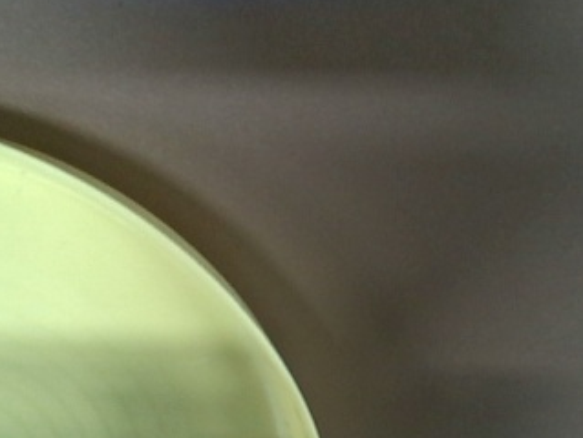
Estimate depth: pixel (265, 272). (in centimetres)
It's roughly 15.1 centimetres from the lens.
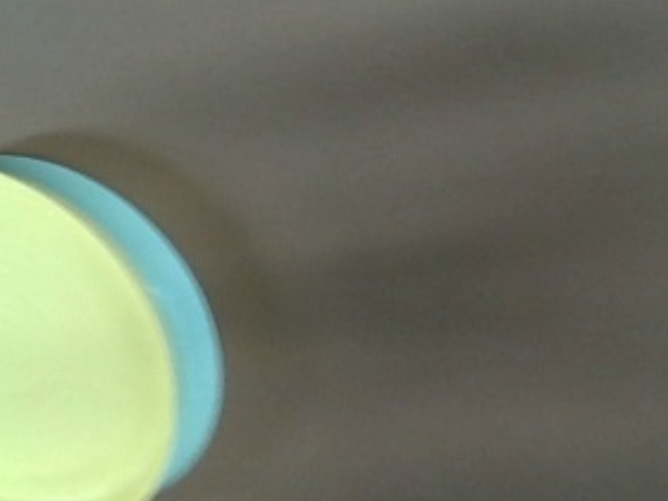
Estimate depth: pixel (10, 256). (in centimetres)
It's roughly 38.9 centimetres from the lens.
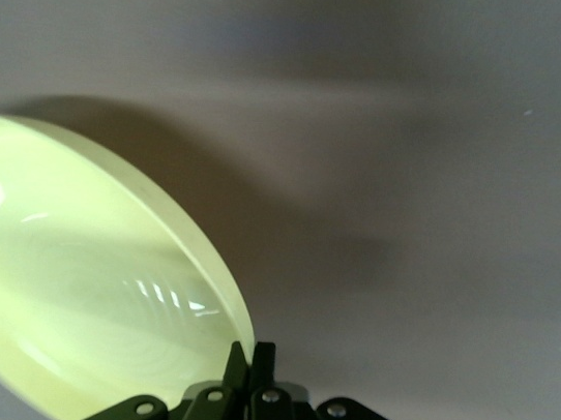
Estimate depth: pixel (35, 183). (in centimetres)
It's roughly 16.1 centimetres from the lens.
